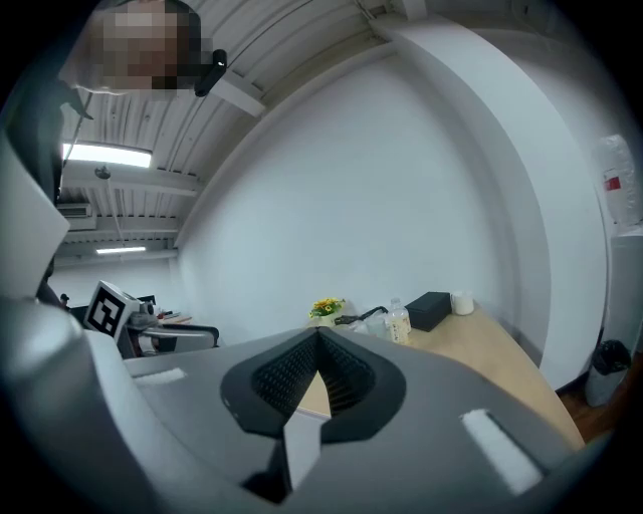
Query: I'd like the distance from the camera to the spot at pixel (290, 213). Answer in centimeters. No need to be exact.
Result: 109 cm
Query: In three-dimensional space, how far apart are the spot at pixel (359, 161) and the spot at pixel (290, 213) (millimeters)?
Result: 591 mm
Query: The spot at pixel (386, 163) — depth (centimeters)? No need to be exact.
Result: 77 cm
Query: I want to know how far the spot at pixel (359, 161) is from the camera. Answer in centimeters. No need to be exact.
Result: 83 cm
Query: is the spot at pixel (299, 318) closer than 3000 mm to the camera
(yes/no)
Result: yes
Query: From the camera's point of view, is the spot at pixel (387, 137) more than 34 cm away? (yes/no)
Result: yes
